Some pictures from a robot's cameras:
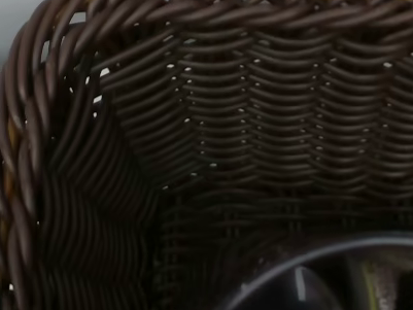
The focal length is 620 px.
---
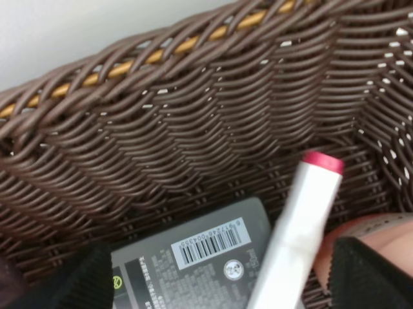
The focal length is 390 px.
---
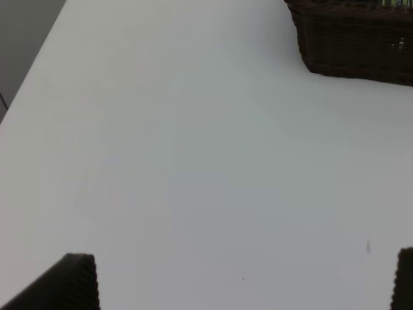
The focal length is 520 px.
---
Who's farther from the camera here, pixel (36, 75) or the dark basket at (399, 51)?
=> pixel (36, 75)
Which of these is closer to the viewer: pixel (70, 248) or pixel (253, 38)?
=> pixel (70, 248)
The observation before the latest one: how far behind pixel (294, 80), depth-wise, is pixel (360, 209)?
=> 4.4 centimetres
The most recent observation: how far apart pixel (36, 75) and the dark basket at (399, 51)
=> 36.4 centimetres
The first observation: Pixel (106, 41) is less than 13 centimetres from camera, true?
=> no
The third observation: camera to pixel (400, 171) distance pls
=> 45.4 centimetres
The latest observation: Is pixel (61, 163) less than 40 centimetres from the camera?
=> no
